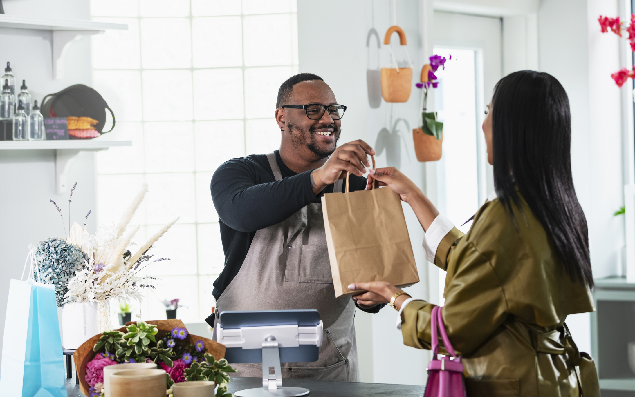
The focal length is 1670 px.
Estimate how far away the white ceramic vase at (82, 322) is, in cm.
383.7
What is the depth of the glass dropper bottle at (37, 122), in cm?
438.9
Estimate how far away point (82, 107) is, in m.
4.479
